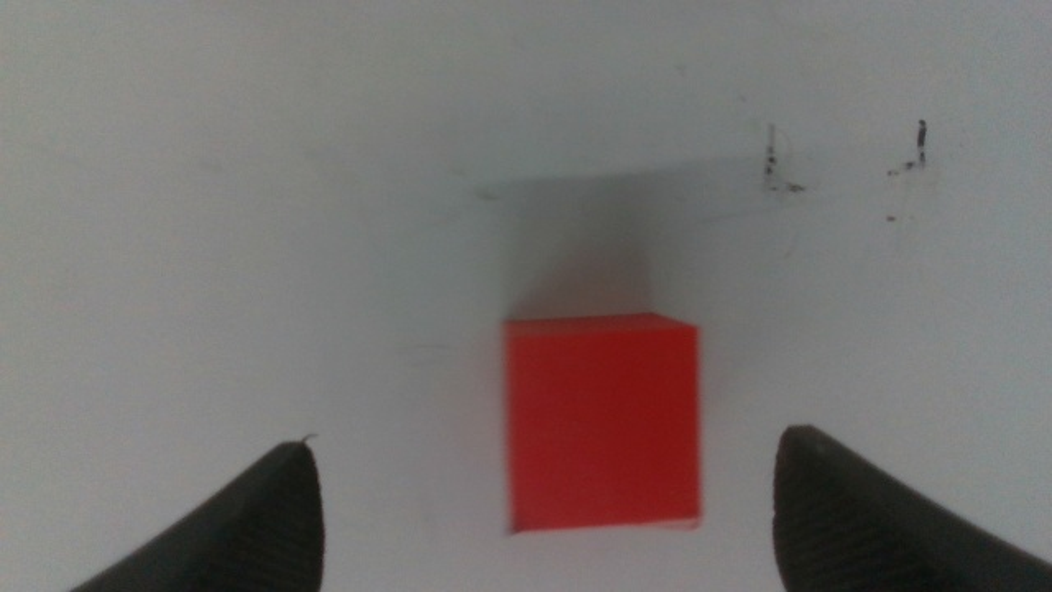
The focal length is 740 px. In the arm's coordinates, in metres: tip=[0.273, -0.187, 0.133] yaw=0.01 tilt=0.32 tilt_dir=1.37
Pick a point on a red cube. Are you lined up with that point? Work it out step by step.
Red cube: at (604, 425)
Going straight down, the gripper lands at: (532, 403)
Error right in the picture: about 0.017 m
Error up in the picture: about -0.006 m
Picture right, in the arm's axes = (cos(yaw), sin(yaw)) = (cos(0.01), sin(0.01)) = (1.000, 0.010)
Picture up, in the arm's axes = (-sin(yaw), cos(yaw)) = (-0.010, 1.000)
Move = error right * picture right + error up * picture up = 0.017 * (1.000, 0.010) + (-0.006) * (-0.010, 1.000) = (0.017, -0.006) m
New position = tip + move = (0.273, -0.187) + (0.017, -0.006) = (0.290, -0.193) m
Distance to move = sqrt(0.017^2 + (-0.006)^2) = 0.018 m
Lined up (within 0.02 m)? 0.018 < 0.02, so yes
